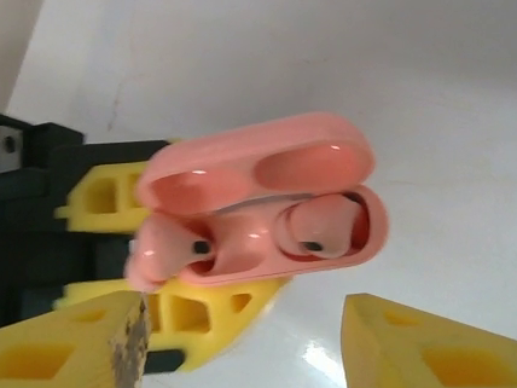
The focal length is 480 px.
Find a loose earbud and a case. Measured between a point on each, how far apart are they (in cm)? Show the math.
Loose earbud: at (163, 249), depth ≈ 11.9 cm
Case: at (265, 172), depth ≈ 11.6 cm
Offset in the image plane ≈ 3.2 cm
Depth offset = 11.9 − 11.6 = 0.3 cm
Distance = √(offset in the image plane² + depth offset²) = √(3.2² + 0.3²) = 3.2 cm
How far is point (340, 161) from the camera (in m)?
0.11
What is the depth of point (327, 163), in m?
0.11
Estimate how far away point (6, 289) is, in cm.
14.7
